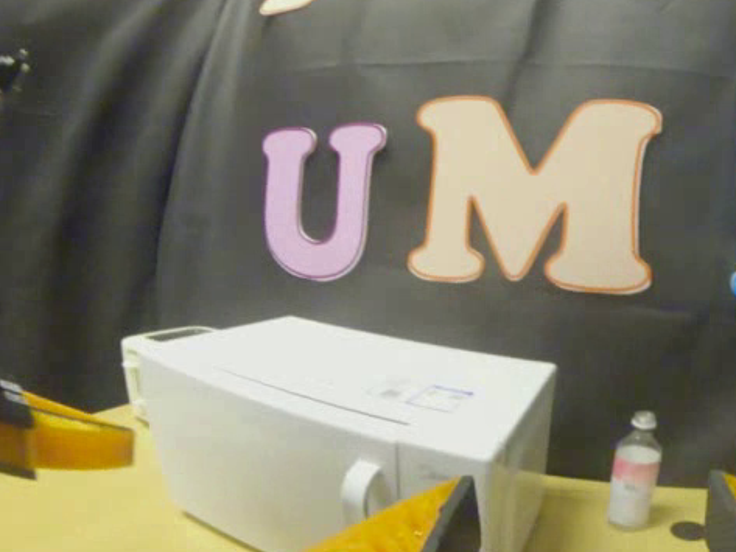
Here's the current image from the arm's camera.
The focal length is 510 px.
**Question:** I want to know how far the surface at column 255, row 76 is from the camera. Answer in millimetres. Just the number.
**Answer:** 1017

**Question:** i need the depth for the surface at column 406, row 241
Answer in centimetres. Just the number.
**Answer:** 81.2

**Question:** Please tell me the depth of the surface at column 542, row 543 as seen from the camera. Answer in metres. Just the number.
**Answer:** 0.538

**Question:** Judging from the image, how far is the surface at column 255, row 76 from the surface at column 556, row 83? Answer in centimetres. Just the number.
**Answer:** 66.5

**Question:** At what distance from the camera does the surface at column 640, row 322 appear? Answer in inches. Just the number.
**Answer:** 24.7

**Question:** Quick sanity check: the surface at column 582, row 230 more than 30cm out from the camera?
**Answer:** Yes

